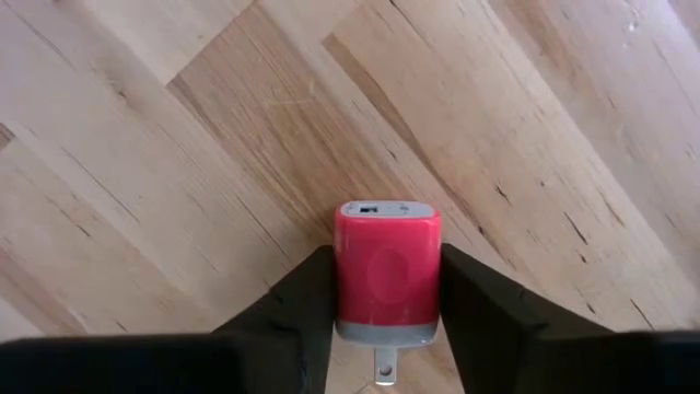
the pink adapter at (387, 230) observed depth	8.9 cm
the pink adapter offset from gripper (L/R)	0.3 cm to the left
